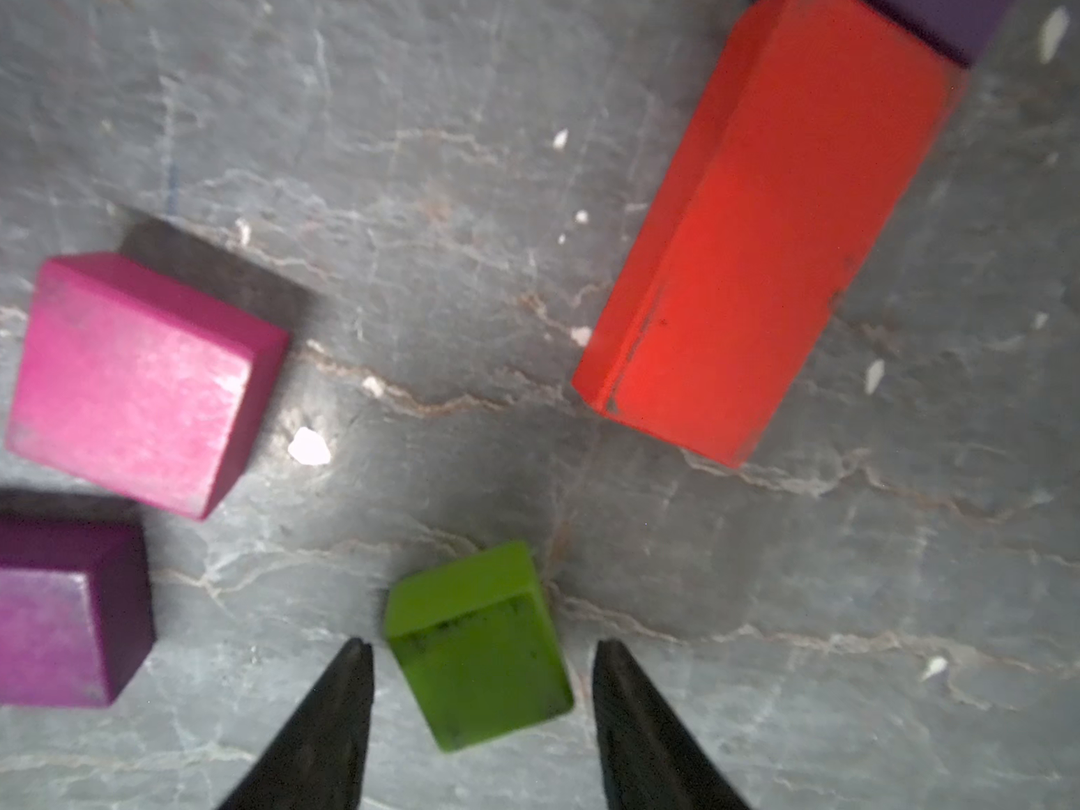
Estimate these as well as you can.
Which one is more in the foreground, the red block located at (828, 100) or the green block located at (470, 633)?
The red block is the nearer one.
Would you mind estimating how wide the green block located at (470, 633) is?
Probably around 1.1 inches.
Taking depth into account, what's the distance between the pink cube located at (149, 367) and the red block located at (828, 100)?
Looks like 4.0 inches.
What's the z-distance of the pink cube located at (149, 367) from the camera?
The camera is 2.7 inches from the pink cube located at (149, 367).
